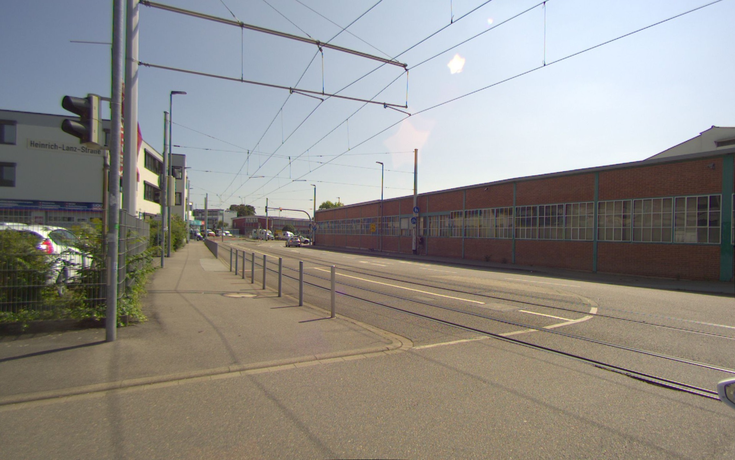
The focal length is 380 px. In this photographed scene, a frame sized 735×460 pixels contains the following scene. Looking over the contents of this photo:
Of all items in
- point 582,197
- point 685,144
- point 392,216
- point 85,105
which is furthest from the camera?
point 392,216

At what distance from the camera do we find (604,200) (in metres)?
19.5

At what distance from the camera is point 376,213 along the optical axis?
4222 centimetres

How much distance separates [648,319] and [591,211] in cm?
1455

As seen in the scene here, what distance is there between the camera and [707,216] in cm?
1911

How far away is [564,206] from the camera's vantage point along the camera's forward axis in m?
21.4

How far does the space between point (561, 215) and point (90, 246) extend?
21.5 meters

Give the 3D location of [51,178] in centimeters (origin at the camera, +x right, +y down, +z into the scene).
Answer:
(-2801, -458, 3305)

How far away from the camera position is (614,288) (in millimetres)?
12142

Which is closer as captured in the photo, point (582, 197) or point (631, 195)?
point (631, 195)

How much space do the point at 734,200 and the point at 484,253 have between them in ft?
43.1

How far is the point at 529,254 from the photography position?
23000 mm

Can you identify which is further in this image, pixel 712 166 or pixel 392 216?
pixel 392 216

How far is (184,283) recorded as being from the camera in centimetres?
989

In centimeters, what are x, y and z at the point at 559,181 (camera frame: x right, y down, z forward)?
(1070, -280, 2130)

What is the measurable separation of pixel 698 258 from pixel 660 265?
1.40 m

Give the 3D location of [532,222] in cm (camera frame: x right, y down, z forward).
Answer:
(1012, -64, 2349)

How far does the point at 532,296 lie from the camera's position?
31.6 ft

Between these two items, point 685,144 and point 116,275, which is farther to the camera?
point 685,144

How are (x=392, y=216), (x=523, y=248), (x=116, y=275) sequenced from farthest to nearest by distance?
(x=392, y=216), (x=523, y=248), (x=116, y=275)

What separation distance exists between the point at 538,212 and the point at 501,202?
255 cm

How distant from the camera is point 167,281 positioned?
1000 cm

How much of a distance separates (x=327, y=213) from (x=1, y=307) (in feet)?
174
